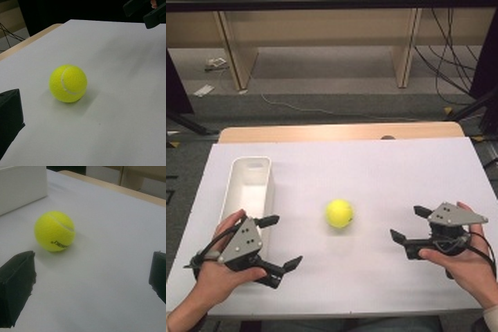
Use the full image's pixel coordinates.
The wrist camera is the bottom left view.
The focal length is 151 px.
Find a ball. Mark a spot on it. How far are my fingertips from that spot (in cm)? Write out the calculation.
Where the fingertips would meet: at (90, 257), depth ≈ 11.2 cm
Ball: at (54, 232), depth ≈ 22.1 cm
Forward = object depth - fingertip depth = 22.1 - 11.2 = 10.9 cm
Right of the fingertips ≈ -4.3 cm
Down from the fingertips ≈ -3.1 cm
Straight-line distance = √(forward² + right² + down²) = √(10.9² + (-4.3)² + (-3.1)²) = 12.1 cm
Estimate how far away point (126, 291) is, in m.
0.21
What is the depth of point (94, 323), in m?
0.18
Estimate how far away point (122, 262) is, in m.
0.25
